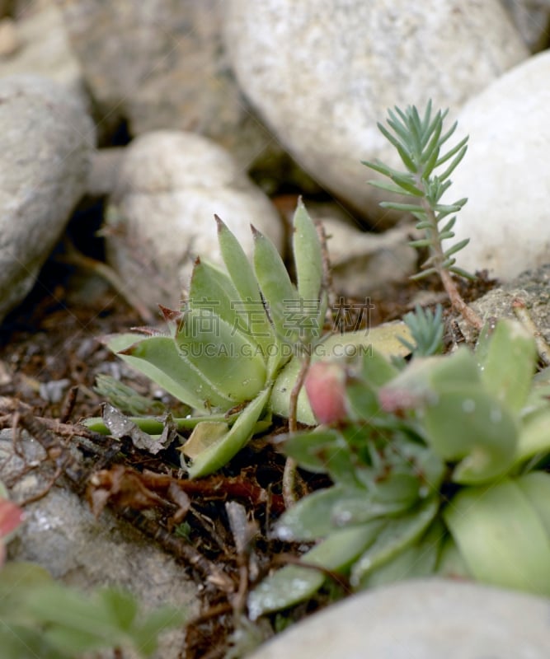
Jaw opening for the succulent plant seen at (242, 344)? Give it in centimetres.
Something like 6.0 cm.

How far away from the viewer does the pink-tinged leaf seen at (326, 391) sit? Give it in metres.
Somewhere near 0.206 m.

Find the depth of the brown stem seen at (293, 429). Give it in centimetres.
24.5 cm from the camera.

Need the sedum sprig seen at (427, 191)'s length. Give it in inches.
It's 2.3 in long.

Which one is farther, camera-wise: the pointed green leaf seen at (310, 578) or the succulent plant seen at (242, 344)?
My answer is the succulent plant.

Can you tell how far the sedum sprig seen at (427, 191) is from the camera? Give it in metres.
0.268 m or so.

